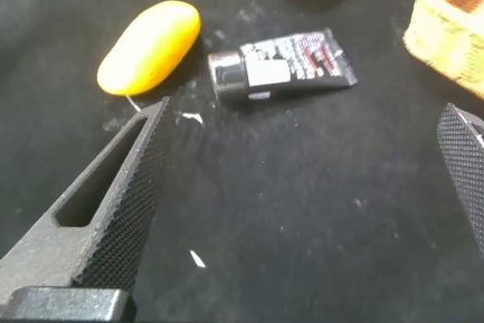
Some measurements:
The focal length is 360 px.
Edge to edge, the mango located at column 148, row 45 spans 6.3 cm.
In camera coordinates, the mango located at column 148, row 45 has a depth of 35.2 cm.
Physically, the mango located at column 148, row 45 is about 12.0 cm in length.
